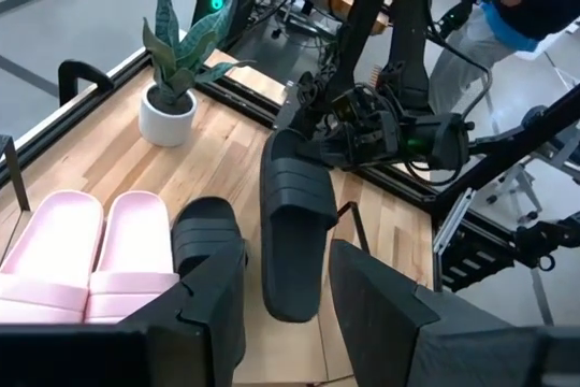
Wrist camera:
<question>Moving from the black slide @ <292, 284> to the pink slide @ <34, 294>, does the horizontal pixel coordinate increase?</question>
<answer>no</answer>
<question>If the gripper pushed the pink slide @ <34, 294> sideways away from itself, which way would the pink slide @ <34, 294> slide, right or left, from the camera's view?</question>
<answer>left</answer>
